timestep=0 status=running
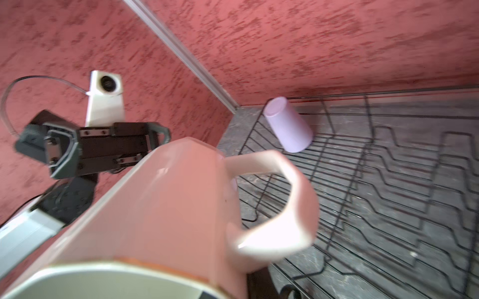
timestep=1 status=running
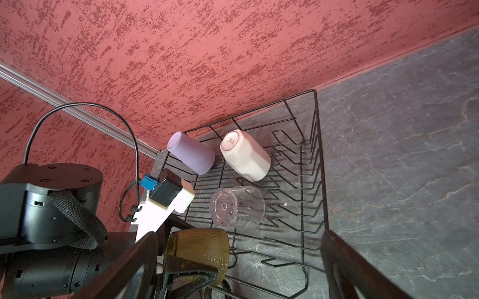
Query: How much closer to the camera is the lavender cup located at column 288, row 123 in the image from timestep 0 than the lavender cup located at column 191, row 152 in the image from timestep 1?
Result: 8.3 centimetres
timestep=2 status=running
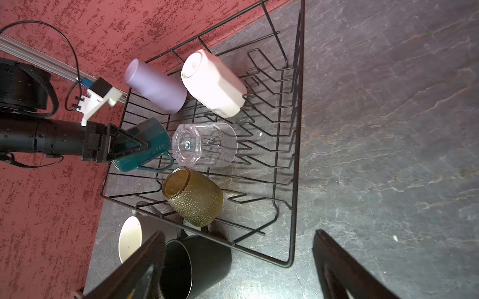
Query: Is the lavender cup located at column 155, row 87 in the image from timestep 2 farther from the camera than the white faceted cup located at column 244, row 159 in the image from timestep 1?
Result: yes
